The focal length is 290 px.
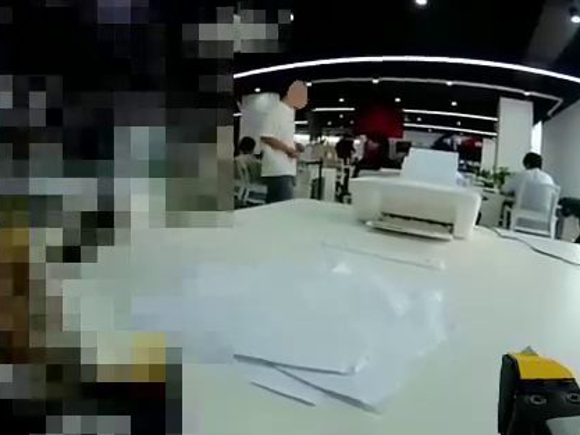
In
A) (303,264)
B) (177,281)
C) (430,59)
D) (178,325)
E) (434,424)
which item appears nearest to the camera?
(434,424)

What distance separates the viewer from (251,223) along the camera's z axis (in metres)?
0.899

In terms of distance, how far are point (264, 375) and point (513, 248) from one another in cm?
81.3

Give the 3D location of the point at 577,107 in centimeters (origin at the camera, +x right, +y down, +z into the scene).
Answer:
(466.3, -195.6, 280.0)

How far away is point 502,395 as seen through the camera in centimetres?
7.3

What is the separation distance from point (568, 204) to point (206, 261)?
11.284 feet

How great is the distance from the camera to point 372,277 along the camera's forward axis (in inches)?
20.28

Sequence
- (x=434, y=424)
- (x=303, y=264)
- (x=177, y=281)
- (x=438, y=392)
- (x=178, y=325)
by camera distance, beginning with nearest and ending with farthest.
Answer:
1. (x=434, y=424)
2. (x=438, y=392)
3. (x=178, y=325)
4. (x=177, y=281)
5. (x=303, y=264)

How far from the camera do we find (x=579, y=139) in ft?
9.336

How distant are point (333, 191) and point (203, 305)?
449.7 cm

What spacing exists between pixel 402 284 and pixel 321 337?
8.76 inches

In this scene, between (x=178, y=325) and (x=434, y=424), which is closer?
(x=434, y=424)

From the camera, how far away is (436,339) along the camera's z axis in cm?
31.1

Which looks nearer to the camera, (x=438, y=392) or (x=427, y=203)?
(x=438, y=392)

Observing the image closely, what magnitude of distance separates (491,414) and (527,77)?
17.842 feet

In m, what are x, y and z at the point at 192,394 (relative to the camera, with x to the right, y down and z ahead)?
(-0.100, 0.165, 0.232)

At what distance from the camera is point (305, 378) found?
0.855 ft

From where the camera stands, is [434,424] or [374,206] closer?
[434,424]

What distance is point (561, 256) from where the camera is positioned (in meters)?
0.587

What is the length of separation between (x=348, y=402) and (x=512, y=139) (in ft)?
19.137

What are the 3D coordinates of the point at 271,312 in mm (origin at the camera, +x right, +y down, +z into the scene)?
(-28, 131, 393)

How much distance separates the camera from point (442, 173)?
1.024m

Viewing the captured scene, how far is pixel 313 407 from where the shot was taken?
22.2 cm
